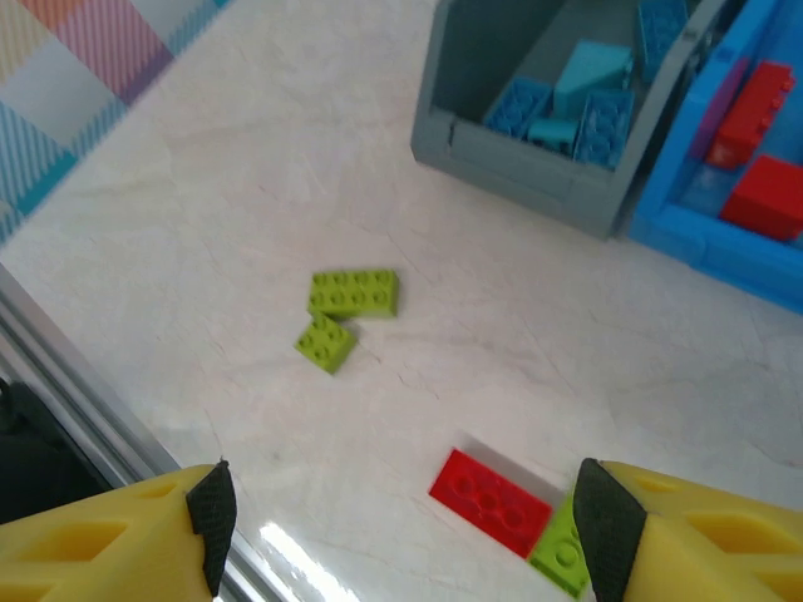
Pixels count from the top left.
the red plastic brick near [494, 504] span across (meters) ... 0.031
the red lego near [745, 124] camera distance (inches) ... 12.0
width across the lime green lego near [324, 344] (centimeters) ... 3.4
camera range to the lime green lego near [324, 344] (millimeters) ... 346
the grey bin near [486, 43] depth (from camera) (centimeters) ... 35.7
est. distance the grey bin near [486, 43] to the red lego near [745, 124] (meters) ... 0.179
